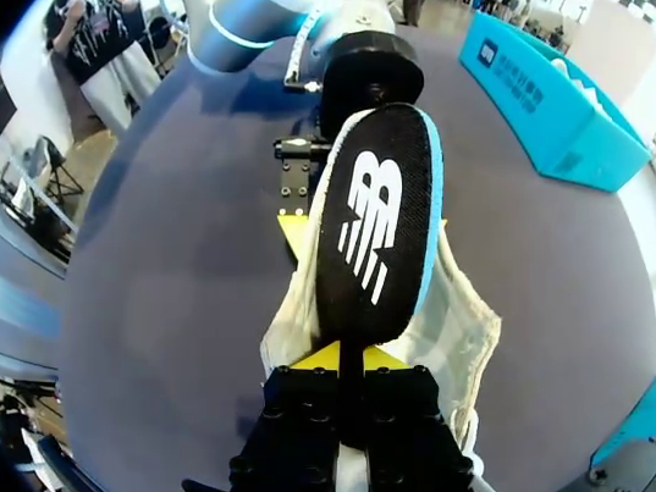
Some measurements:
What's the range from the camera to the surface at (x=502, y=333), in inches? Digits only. 7.1
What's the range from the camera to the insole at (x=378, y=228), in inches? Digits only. 3.7
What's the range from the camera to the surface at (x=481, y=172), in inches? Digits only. 10.1
